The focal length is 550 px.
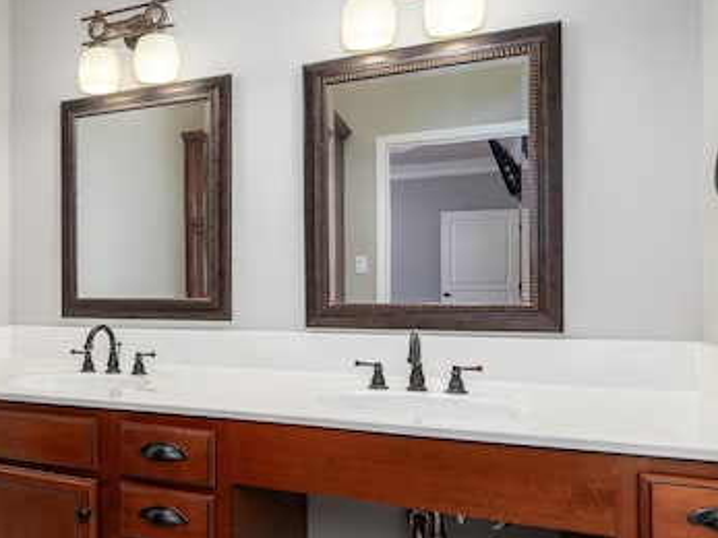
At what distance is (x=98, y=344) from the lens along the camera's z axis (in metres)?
1.88

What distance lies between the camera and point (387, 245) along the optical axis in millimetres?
1728

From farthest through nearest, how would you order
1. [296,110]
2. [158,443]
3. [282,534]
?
[296,110] → [282,534] → [158,443]

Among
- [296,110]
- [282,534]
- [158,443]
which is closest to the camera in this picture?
[158,443]

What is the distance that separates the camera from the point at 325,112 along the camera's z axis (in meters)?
1.76

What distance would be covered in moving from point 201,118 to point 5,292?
106 cm

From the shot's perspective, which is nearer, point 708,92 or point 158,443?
point 158,443

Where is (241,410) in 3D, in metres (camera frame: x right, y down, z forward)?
(-0.27, 0.33, 1.22)

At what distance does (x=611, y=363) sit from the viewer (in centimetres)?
161

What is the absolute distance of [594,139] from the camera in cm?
166

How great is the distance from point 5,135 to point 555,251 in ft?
6.60

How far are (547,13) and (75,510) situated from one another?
1807 mm

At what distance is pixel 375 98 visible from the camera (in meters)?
1.76

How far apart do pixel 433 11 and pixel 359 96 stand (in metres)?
0.29

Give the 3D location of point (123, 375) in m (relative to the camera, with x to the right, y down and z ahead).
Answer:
(-0.81, 0.37, 1.76)

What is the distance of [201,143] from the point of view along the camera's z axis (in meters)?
1.84

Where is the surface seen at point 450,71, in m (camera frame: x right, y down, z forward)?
(0.23, -0.56, 1.71)

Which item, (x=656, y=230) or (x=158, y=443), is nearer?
(x=158, y=443)

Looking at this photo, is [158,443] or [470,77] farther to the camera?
[470,77]

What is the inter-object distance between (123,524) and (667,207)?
1.58 metres

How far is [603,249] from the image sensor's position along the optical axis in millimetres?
1636

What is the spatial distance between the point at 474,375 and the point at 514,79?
0.83 m

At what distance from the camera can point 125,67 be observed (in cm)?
194
